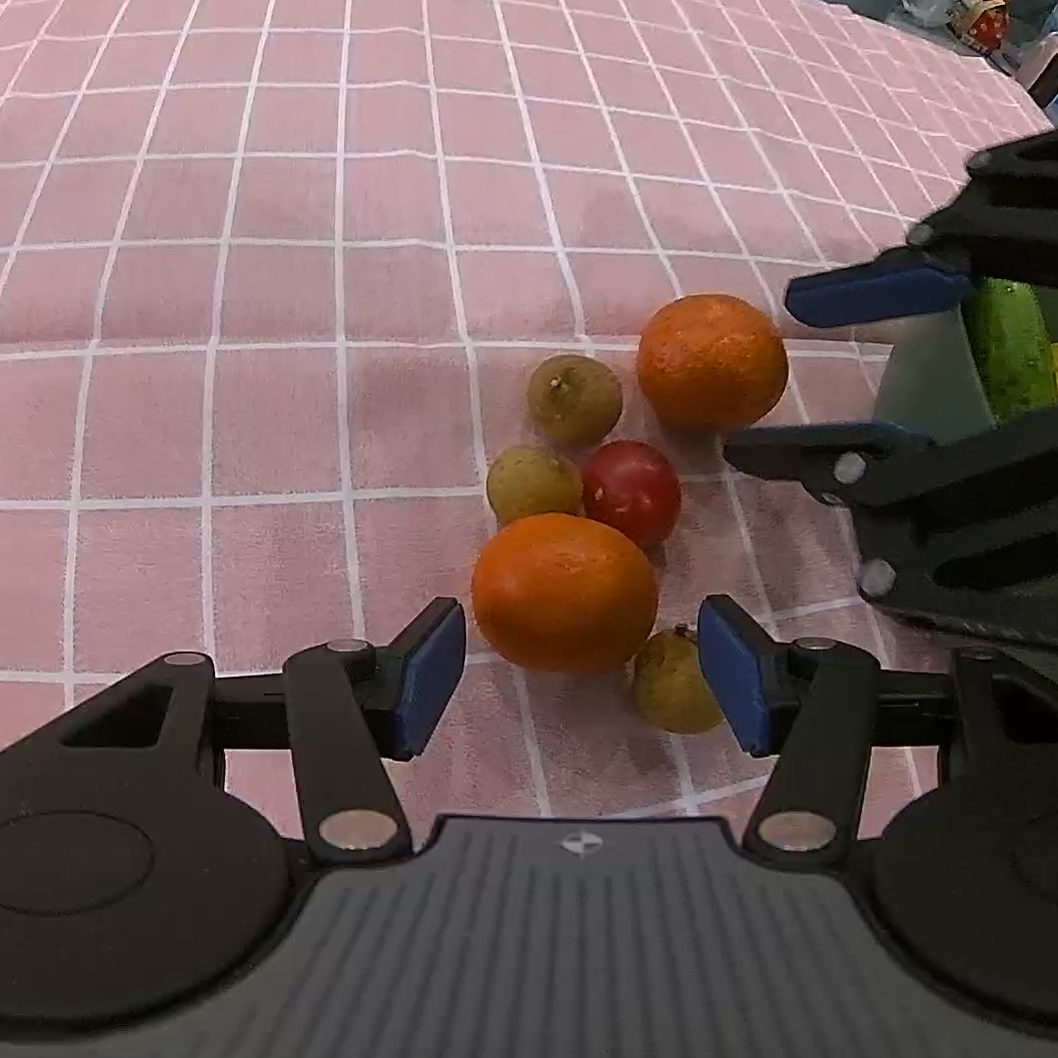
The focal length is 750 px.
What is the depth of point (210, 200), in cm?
22.8
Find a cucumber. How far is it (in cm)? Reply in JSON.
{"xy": [1007, 333], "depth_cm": 22.5}
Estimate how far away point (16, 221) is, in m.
0.20
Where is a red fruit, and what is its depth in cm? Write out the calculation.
Pixel: (629, 482)
Endpoints: (585, 462), (678, 515)
Apparent size = sqrt((678 - 585)**2 + (515 - 462)**2) = 107 px
Real size ~ 2.9 cm
Depth = focal length * real size / apparent size = 750 * 2.9 / 107 = 20.3 cm
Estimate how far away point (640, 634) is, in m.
0.17
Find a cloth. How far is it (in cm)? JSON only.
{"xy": [184, 247], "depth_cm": 21.5}
